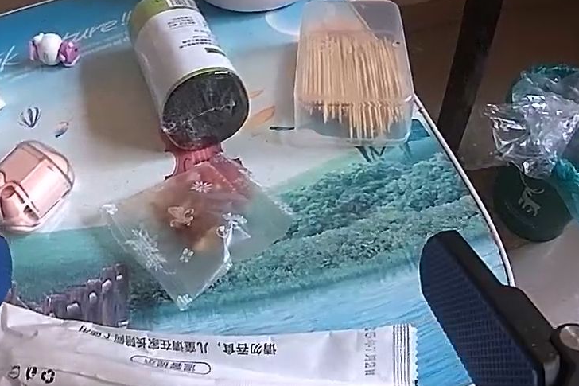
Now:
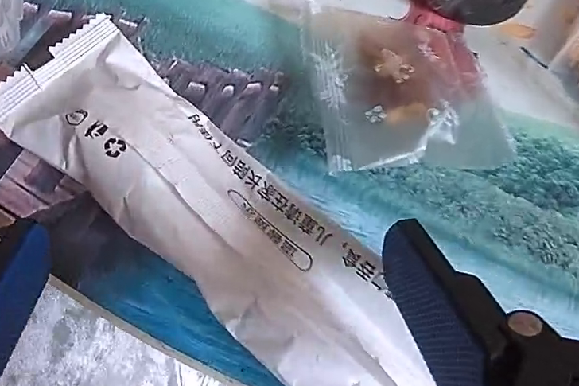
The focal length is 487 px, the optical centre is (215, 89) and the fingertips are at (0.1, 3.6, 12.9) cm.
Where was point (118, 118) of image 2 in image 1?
[38, 358]
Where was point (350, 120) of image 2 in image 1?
[174, 269]
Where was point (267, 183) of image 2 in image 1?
[150, 338]
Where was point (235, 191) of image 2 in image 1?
[135, 356]
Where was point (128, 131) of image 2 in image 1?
[49, 362]
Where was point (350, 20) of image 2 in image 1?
[140, 201]
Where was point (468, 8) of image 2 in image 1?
[214, 131]
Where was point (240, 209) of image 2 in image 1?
[144, 364]
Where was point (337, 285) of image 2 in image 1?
[233, 368]
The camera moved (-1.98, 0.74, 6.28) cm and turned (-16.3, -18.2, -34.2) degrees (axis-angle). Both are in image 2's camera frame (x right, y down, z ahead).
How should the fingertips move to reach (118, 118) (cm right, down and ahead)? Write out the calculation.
Match in image 1: (38, 358)
Lens distortion: too large to triangulate
Estimated depth: about 13.0 cm
Right of the camera = (x - centre x) * depth / focal length = (118 - 215) * 13.0 / 487 = -2.6 cm
Down from the camera = (y - centre y) * depth / focal length = (118 - 89) * 13.0 / 487 = 0.8 cm
Offset = (right, down, depth) - fingertips = (-2.6, 0.8, 13.0) - (0.1, 3.6, 12.9) = (-2.7, -2.8, 0.1) cm
Between the fingers? no
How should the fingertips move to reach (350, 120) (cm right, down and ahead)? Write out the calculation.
Match in image 1: (174, 269)
Lens distortion: too large to triangulate
Estimated depth: about 14.0 cm
Right of the camera = (x - centre x) * depth / focal length = (350 - 215) * 14.0 / 487 = 3.9 cm
Down from the camera = (y - centre y) * depth / focal length = (120 - 89) * 14.0 / 487 = 0.9 cm
Offset = (right, down, depth) - fingertips = (3.9, 0.9, 14.0) - (0.1, 3.6, 12.9) = (3.8, -2.7, 1.1) cm
Between the fingers? no
